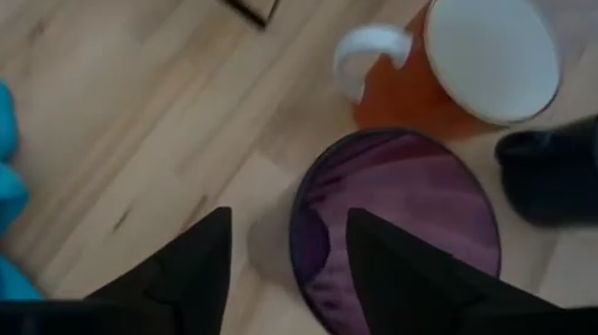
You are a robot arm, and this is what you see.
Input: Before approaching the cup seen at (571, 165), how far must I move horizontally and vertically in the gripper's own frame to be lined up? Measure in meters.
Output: right: 0.218 meters, then down: 0.045 meters
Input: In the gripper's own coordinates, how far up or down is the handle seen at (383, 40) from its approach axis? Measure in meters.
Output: up: 0.043 meters
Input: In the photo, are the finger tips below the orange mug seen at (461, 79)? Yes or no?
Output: yes
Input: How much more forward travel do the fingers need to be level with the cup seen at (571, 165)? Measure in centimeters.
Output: 17.3 centimeters
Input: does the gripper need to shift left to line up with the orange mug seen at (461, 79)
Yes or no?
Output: no
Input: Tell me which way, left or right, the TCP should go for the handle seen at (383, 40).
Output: right
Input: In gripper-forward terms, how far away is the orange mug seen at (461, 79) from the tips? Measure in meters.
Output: 0.130 meters
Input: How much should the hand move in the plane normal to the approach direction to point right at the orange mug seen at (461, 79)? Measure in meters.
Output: right: 0.104 meters, then up: 0.023 meters
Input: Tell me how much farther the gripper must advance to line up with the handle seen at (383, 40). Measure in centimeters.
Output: 15.0 centimeters
